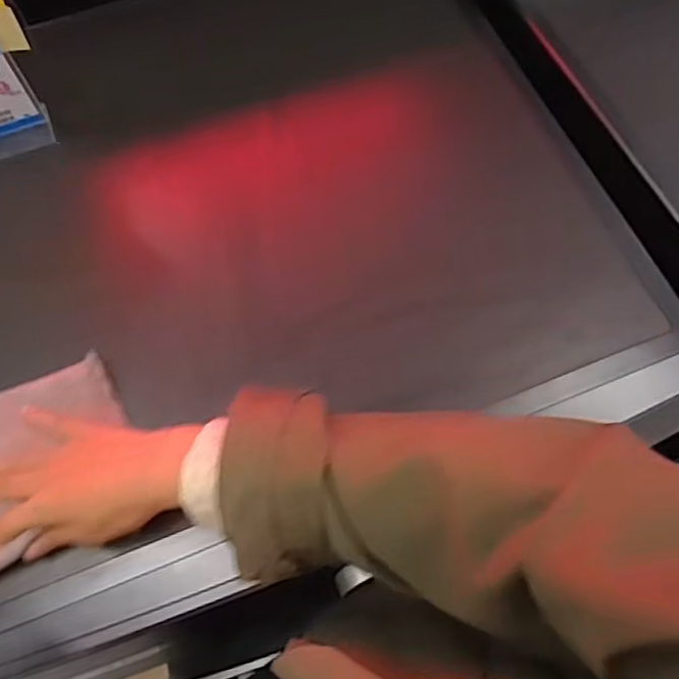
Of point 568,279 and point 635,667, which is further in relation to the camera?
point 568,279

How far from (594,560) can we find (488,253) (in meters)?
0.346

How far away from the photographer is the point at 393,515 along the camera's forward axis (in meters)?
0.337

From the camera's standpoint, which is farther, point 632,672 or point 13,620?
point 13,620

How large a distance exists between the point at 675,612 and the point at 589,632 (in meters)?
0.035

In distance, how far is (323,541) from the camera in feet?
1.212

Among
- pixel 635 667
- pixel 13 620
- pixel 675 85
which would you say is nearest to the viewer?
pixel 635 667

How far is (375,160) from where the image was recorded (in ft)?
1.929

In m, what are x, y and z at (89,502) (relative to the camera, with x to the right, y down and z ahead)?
(-0.158, 0.102, 0.418)

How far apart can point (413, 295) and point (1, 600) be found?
0.377m

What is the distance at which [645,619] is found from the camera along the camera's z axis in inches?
9.53

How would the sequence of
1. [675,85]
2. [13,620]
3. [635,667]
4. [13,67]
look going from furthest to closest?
[675,85], [13,67], [13,620], [635,667]

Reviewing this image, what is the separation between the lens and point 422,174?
0.584 meters

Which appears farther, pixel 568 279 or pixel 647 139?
pixel 647 139

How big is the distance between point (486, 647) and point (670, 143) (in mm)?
656

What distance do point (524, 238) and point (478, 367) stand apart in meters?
0.120

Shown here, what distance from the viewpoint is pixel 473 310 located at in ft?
1.814

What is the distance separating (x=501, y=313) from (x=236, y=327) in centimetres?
21.9

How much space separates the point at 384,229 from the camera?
57.4cm

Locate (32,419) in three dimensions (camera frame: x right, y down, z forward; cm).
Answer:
(-21.8, 5.6, 46.4)

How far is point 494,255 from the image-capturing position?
0.564 m

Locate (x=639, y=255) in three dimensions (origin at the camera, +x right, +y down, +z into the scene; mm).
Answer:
(242, -69, 538)

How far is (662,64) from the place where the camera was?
0.772m
